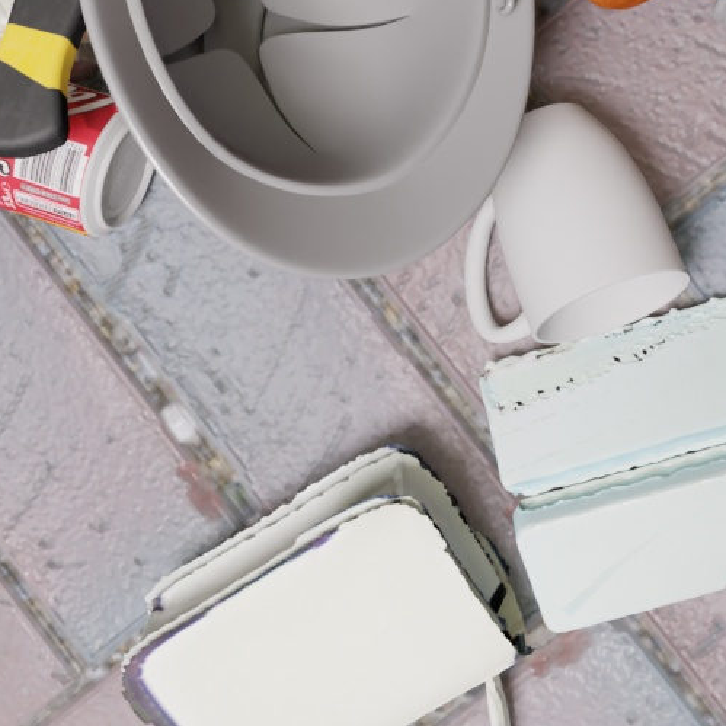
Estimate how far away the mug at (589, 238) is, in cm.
59.0
